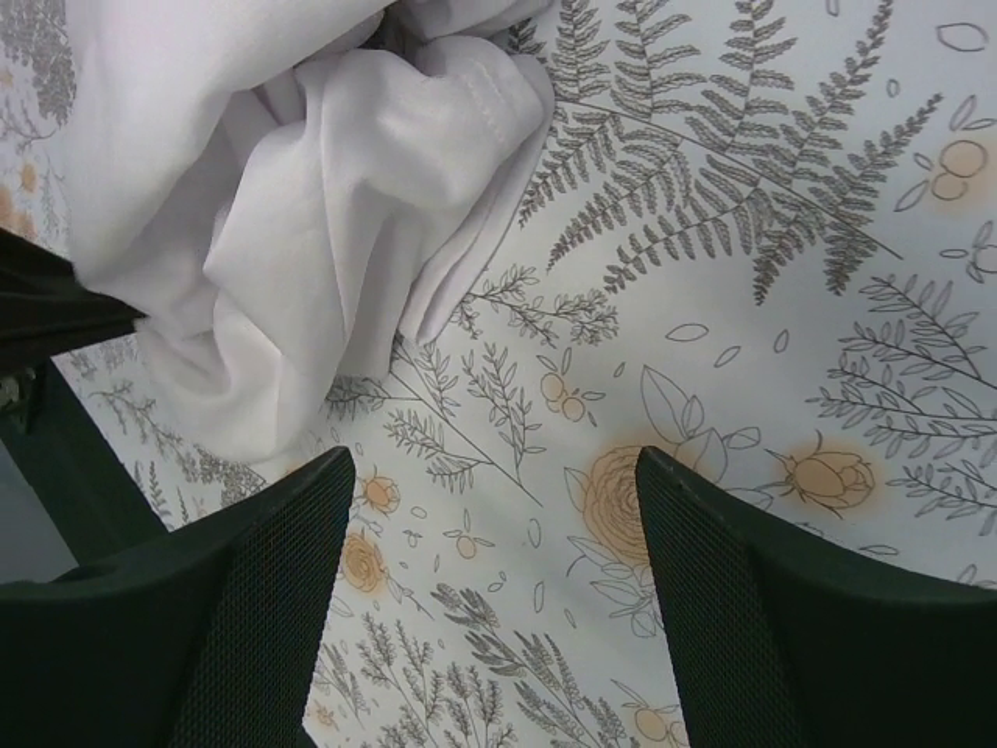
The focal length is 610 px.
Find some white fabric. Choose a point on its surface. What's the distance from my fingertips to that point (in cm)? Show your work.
Where the fingertips would meet: pixel (493, 459), depth ≈ 14.9 cm
White fabric: pixel (260, 201), depth ≈ 17.0 cm
Forward = object depth − fingertip depth = 17.0 − 14.9 = 2.1 cm
Right of the fingertips ≈ -6.5 cm
Down from the fingertips ≈ -6.9 cm
Total distance = √(forward² + right² + down²) = √(2.1² + (-6.5)² + (-6.9)²) = 9.7 cm
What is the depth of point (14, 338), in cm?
18.8
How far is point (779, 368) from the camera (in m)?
0.168
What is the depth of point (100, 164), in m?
0.172
